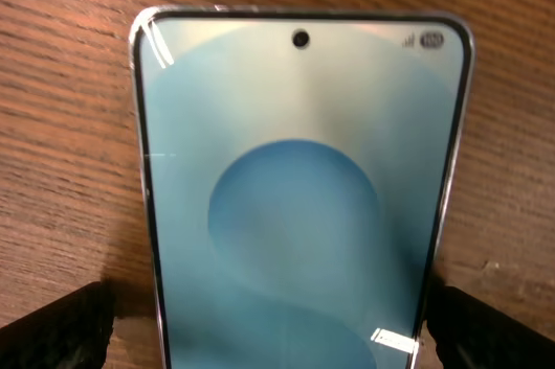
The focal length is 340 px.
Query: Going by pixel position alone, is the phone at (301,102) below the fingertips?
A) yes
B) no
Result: B) no
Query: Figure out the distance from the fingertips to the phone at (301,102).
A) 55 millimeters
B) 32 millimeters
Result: A) 55 millimeters
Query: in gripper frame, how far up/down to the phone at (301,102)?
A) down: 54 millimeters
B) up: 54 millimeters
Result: B) up: 54 millimeters
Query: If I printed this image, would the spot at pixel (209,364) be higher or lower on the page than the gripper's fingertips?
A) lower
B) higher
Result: A) lower
